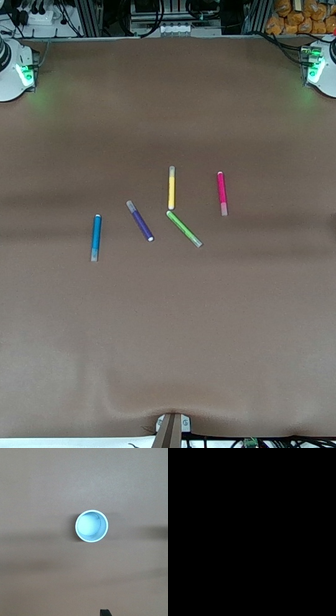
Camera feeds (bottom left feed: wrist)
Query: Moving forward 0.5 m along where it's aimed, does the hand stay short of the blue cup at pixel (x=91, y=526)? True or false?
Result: False.
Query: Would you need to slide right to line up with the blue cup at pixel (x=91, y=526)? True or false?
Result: True.
